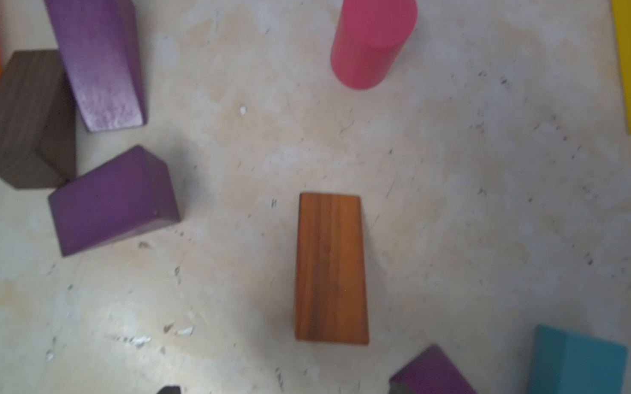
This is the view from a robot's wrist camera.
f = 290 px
- true distance the point at 471,245 to the point at 541,102: 0.077m
- Euclidean distance the point at 229,62 to the point at 262,15: 0.028m
- d(the point at 219,160, the point at 156,83): 0.049m
